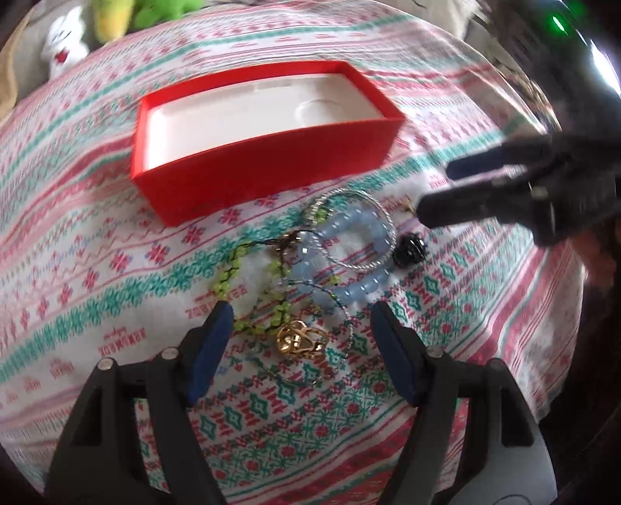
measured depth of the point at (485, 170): 14.0 cm
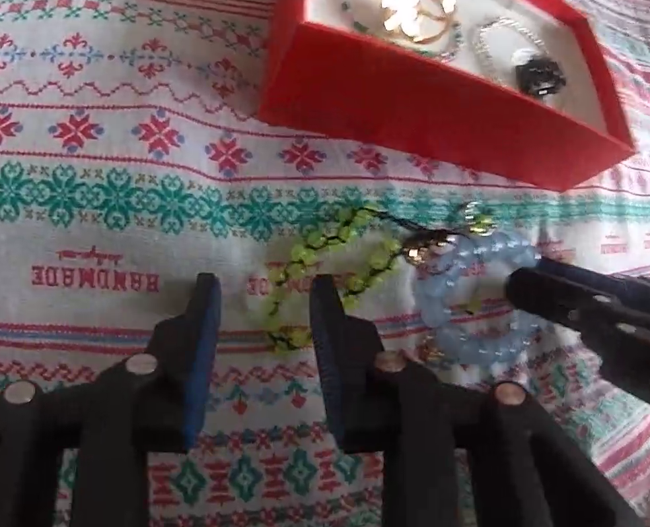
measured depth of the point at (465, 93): 12.4 cm
